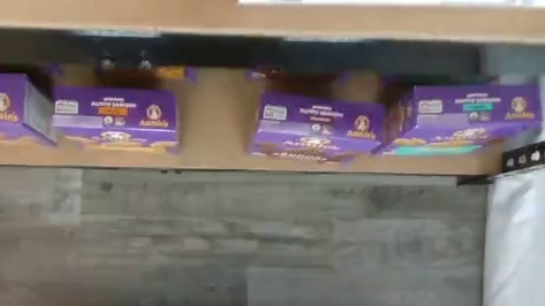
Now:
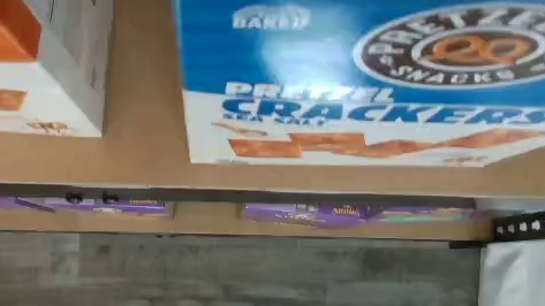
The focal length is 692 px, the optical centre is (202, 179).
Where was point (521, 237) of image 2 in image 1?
[532, 166]
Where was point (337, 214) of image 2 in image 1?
[351, 137]
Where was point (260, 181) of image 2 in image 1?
[313, 22]
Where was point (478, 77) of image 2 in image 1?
out of view
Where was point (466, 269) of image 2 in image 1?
[473, 207]
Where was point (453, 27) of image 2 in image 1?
out of view
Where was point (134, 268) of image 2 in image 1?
[137, 206]
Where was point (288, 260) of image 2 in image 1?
[294, 197]
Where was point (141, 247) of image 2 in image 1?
[144, 185]
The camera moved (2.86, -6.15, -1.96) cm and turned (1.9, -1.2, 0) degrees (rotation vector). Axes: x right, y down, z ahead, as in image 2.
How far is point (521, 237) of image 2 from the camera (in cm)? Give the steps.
Same point in image 1: (532, 166)
Lens distortion: small
Without the rotation = (532, 166) rotated by (-1.9, 1.2, 0) degrees = (550, 189)
Parallax in y = 189 - 237 = -48 px
Pixels from centre = 189 - 179 = 10 px
Depth = (focal length × move down - pixels from centre × move ahead) / parallax = (692 × (-6.15) - 10 × (-1.96)) / (-48) = (-4255.8 - (-19.6)) / (-48) = -4236.2 / (-48) = 88.3 cm
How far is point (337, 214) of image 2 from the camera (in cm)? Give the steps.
Same point in image 1: (351, 137)
Lens distortion: small
Without the rotation = (351, 137) rotated by (-1.9, 1.2, 0) degrees = (366, 160)
Parallax in y = 160 - 214 = -54 px
Pixels from centre = 160 - 179 = -19 px
Depth = (focal length × move down - pixels from centre × move ahead) / parallax = (692 × (-6.15) - (-19) × (-1.96)) / (-54) = (-4255.8 - 37.24) / (-54) = -4293.04 / (-54) = 79.5 cm
